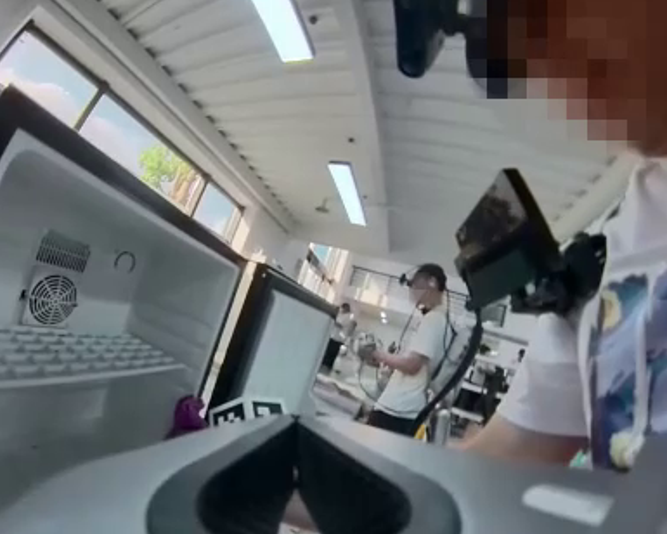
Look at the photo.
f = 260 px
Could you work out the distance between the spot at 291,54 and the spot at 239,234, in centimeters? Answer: About 278.1cm, straight-line.
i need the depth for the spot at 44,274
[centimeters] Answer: That's 22.6cm.
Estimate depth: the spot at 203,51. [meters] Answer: Roughly 1.553m.
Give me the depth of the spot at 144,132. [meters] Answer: Close to 2.114m.
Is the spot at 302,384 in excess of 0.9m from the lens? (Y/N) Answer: N
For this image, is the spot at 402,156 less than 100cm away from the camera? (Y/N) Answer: N
